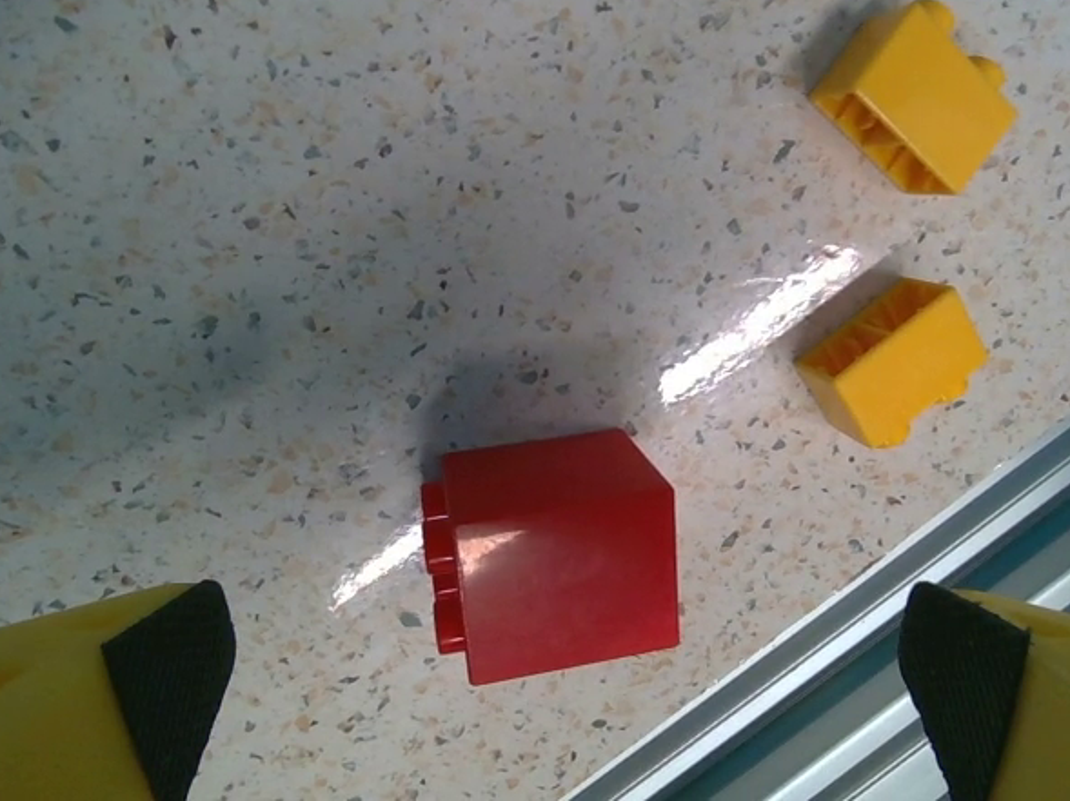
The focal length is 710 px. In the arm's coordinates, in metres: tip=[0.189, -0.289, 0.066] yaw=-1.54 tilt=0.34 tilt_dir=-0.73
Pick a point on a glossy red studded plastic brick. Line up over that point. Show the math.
Glossy red studded plastic brick: at (558, 556)
Spot straight below the gripper: (530, 533)
Gap right in the picture: about 0.005 m
Gap up in the picture: about -0.005 m
Picture right, in the arm's axes = (cos(yaw), sin(yaw)) = (cos(-1.54), sin(-1.54)) = (0.031, -1.000)
Picture up, in the arm's axes = (-sin(yaw), cos(yaw)) = (1.000, 0.031)
Move = gap right * picture right + gap up * picture up = 0.005 * (0.031, -1.000) + (-0.005) * (1.000, 0.031) = (-0.005, -0.005) m
Target = tip + move = (0.189, -0.289) + (-0.005, -0.005) = (0.184, -0.294) m
Distance to move = sqrt((-0.005)^2 + (-0.005)^2) = 0.007 m
Lined up already (within 0.02 m)? 0.007 < 0.02, so yes
